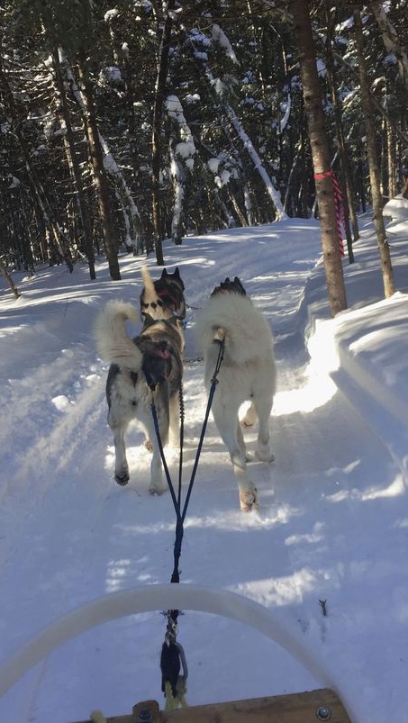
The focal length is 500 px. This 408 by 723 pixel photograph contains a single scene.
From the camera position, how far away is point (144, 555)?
3448 mm

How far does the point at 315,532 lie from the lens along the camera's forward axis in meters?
3.42

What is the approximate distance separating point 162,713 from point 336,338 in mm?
5748

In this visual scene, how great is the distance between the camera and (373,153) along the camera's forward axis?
8.79 m

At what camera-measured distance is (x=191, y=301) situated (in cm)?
1489

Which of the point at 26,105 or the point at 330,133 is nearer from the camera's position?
the point at 26,105

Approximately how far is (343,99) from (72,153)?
20.8 m

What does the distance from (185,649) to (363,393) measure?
321 cm

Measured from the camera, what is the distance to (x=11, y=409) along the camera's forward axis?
5.66 meters

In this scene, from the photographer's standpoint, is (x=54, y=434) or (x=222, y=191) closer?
(x=54, y=434)

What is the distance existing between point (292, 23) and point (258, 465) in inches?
272

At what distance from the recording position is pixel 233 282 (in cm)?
628

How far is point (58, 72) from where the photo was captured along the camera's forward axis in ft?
44.6

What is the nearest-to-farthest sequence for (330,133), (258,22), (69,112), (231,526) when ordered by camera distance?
(231,526) → (258,22) → (69,112) → (330,133)

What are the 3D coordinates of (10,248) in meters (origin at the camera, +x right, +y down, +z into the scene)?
(-13.66, -8.00, 34.98)

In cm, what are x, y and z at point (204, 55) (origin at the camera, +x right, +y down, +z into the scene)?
(0, -1253, 2035)

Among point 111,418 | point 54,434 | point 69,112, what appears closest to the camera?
point 111,418

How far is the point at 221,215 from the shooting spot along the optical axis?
34.8 meters

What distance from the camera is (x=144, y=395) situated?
4.23 metres

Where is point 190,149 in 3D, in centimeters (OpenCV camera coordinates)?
(-54, -846, 1986)

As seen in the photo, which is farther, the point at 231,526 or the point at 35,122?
the point at 35,122

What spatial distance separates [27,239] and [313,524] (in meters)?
28.0

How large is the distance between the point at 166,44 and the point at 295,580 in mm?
15904
